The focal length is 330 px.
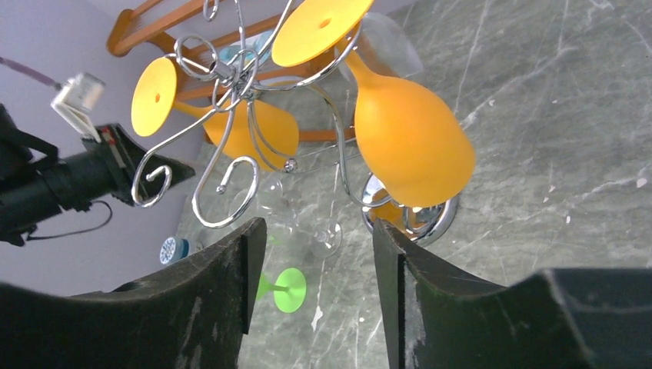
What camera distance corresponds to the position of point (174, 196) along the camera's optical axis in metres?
0.89

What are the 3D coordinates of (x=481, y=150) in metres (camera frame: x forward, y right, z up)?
(0.456, 0.205, 0.045)

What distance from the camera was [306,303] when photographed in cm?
54.5

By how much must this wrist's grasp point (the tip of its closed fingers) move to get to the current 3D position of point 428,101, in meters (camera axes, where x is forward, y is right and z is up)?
(0.086, 0.074, 0.076)

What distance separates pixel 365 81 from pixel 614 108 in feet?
1.12

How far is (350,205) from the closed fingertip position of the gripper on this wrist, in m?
0.41

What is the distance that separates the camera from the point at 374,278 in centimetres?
48.8

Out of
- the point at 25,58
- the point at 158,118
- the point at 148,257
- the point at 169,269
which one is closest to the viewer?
the point at 169,269

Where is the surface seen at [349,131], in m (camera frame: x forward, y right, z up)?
(0.586, 0.030, 0.090)

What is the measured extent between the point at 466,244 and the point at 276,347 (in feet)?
1.15

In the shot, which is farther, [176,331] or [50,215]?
[50,215]

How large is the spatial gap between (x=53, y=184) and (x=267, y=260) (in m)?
0.36

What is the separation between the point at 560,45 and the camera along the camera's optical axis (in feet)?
1.44

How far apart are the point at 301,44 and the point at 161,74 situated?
0.17 metres

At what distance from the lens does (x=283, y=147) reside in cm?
40.6

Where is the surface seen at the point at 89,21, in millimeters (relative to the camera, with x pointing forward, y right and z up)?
(767, -564, 375)

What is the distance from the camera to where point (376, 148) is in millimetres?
240

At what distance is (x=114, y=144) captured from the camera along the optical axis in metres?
0.38

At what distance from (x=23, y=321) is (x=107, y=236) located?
2.872ft

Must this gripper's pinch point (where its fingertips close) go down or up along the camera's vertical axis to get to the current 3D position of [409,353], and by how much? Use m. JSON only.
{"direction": "down", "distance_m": 0.023}

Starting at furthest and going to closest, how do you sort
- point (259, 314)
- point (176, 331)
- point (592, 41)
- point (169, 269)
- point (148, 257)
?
point (148, 257), point (259, 314), point (592, 41), point (169, 269), point (176, 331)

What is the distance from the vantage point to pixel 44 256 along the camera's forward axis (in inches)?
26.37

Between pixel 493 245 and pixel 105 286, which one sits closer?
pixel 493 245

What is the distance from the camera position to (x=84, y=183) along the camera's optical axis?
365 millimetres

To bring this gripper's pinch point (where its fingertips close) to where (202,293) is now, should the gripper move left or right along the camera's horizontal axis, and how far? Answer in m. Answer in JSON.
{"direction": "left", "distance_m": 0.025}

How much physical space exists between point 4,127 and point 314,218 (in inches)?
16.31

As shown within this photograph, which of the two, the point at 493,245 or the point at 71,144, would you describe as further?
the point at 71,144
